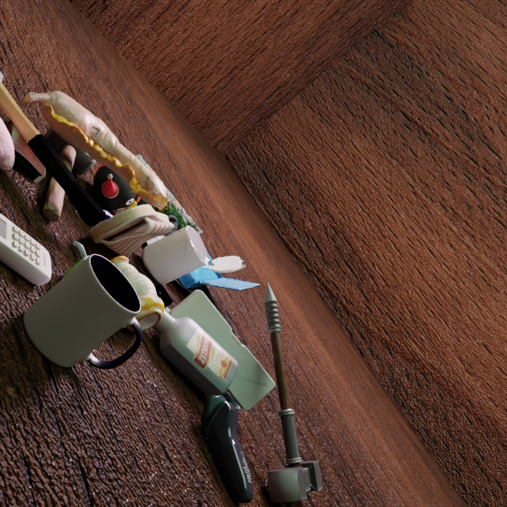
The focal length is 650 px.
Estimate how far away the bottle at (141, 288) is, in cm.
89.6
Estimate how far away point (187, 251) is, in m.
1.095
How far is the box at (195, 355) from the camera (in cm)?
102.9
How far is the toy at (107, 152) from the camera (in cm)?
106.0
